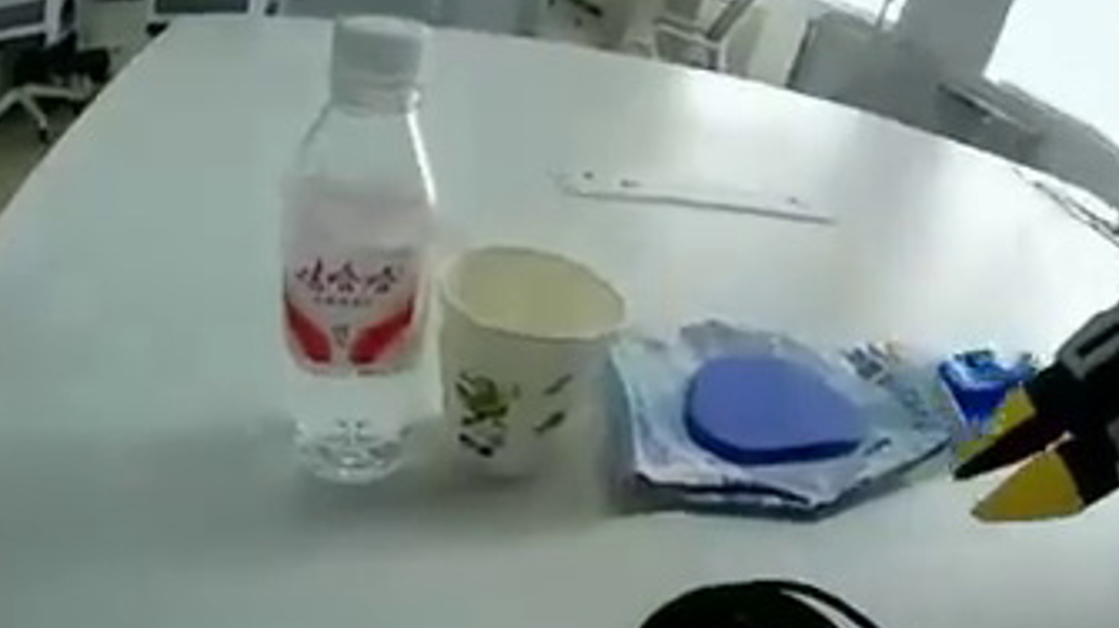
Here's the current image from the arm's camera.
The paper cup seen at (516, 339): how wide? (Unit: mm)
61

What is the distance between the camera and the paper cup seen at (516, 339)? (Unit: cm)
24.6

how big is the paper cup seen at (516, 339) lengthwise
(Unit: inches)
3.6

